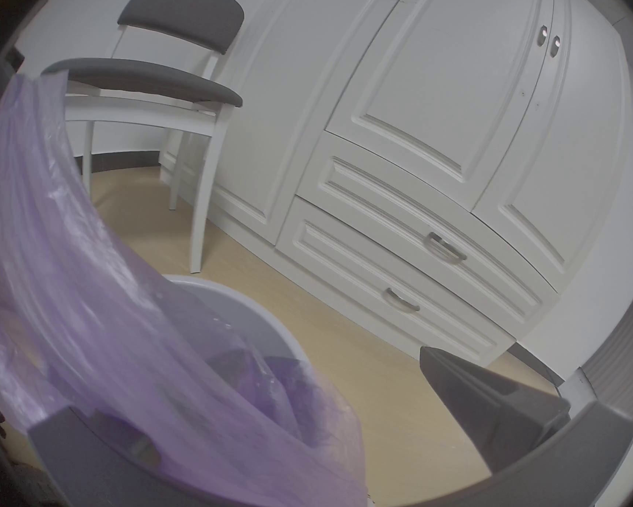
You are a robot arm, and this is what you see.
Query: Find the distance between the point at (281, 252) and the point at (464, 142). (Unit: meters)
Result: 0.573
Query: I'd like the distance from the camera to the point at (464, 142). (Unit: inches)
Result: 12.2
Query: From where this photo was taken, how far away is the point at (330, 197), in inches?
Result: 18.6
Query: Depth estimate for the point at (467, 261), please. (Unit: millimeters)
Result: 376
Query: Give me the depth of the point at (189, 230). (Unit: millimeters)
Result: 608
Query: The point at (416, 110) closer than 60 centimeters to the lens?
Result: Yes
